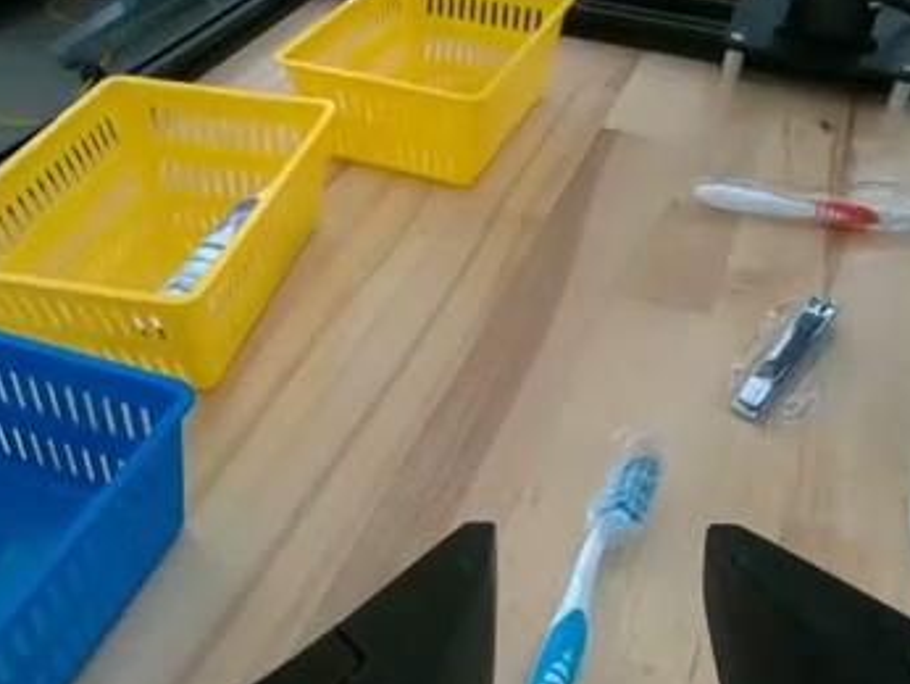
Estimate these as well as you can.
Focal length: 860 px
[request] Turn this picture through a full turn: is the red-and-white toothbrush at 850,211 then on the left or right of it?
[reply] Right.
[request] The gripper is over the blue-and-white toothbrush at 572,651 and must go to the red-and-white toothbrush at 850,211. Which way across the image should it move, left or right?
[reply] Right.
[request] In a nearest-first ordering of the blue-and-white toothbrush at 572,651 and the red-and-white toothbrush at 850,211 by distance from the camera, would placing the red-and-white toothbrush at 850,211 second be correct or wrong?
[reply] Correct.
